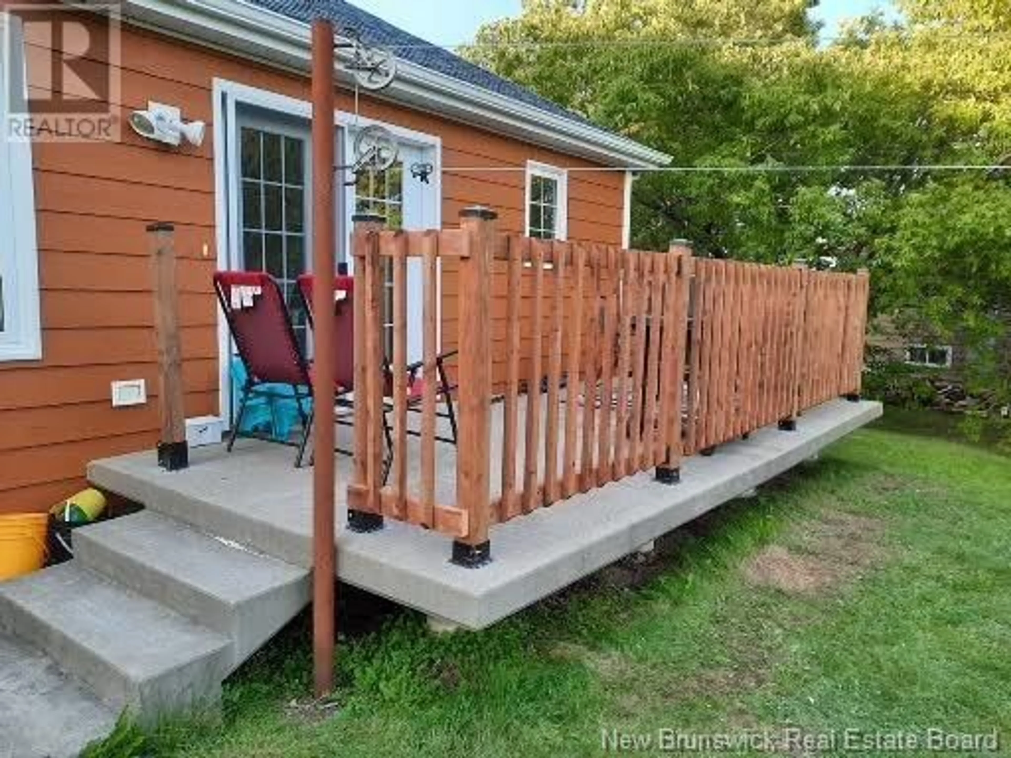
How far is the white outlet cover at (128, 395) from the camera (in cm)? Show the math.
Edge pixels: (110, 393), (146, 393)
Actual size ≈ 17.0 cm
Size in pixels = 146 - 110 = 36 px
Focal length ≈ 770 px
Depth = focal length * actual size / size in pixels = 770 * 17.0 / 36 = 363.6 cm
